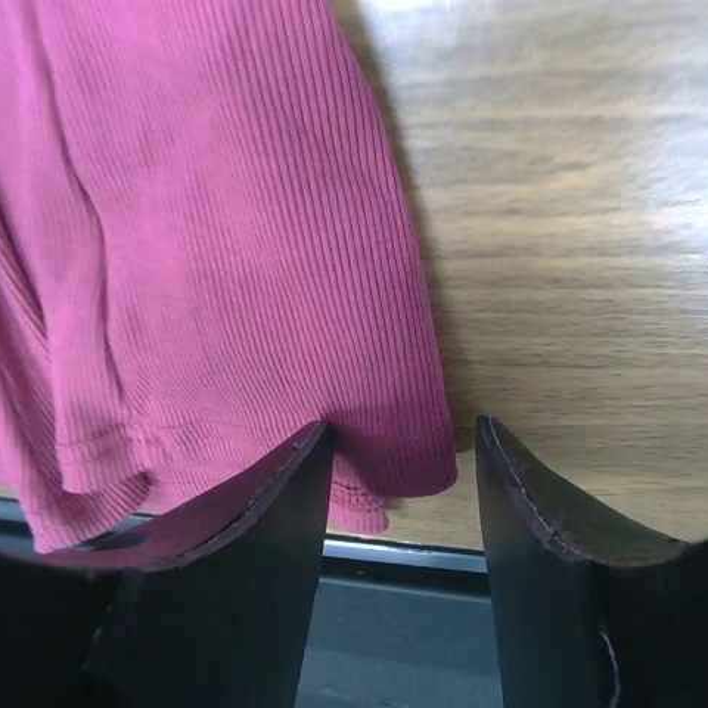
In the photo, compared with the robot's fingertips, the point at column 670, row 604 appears lower.
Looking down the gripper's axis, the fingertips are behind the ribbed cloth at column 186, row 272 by 28 millimetres.
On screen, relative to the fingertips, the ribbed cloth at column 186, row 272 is higher.
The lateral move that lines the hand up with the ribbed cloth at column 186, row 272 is 53 millimetres to the left.
